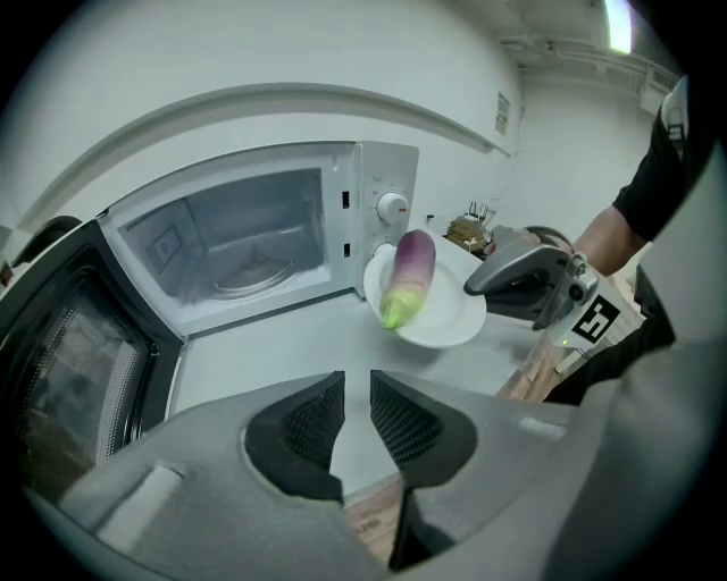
Nearer to camera: pixel <365, 243>, or pixel <437, 216>?
A. pixel <437, 216>
B. pixel <365, 243>
Answer: B
Which of pixel <341, 395> and pixel <216, 355> is the camera farther from?
A. pixel <341, 395>
B. pixel <216, 355>
Answer: B
Which is further into the scene, pixel <316, 230> or pixel <267, 219>?
A. pixel <267, 219>
B. pixel <316, 230>
Answer: A
Depth estimate for pixel <392, 150>, please.
A. 0.173 metres
B. 0.083 metres
Answer: A
